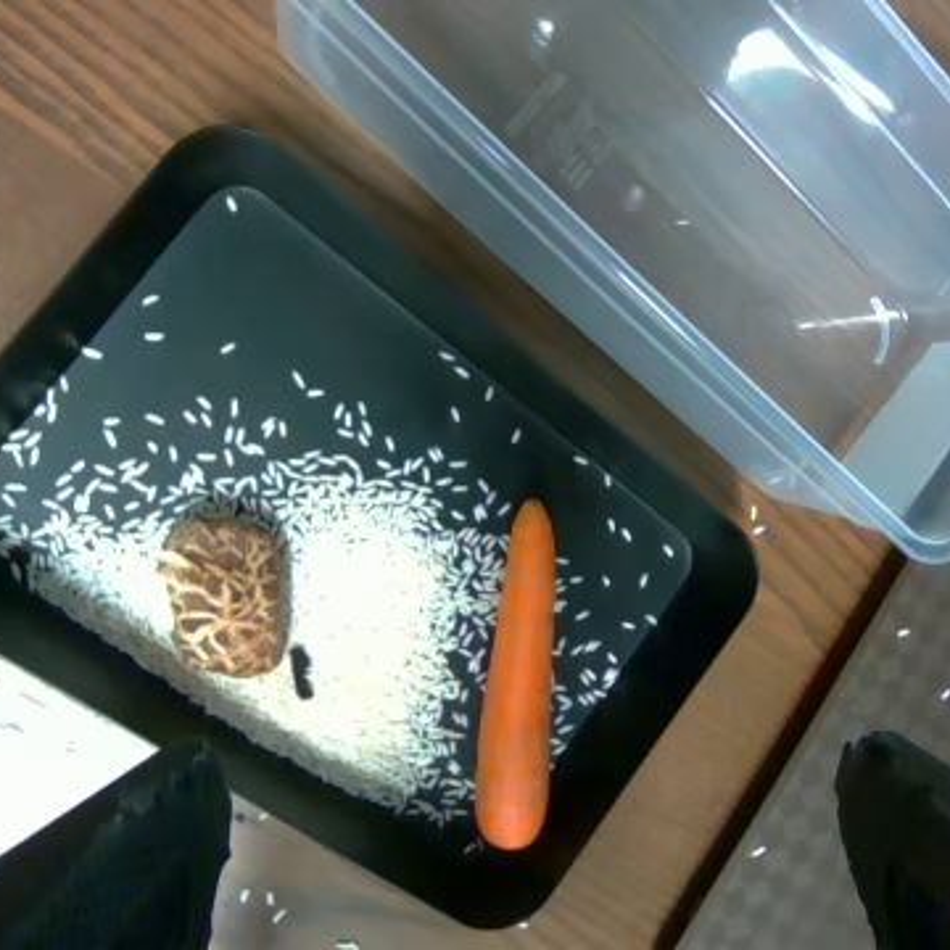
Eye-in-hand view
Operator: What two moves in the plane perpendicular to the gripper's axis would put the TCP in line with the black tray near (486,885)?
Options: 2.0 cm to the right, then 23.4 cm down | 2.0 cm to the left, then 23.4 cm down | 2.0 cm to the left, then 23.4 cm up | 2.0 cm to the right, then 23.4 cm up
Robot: 2.0 cm to the left, then 23.4 cm down
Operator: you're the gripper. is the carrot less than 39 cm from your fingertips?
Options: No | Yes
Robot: Yes
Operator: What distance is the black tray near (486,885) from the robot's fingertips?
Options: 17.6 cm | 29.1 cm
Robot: 29.1 cm
